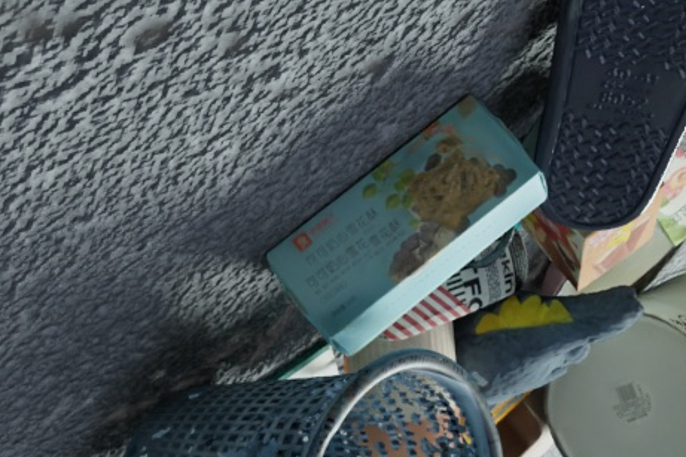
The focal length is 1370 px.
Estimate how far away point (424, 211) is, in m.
0.86
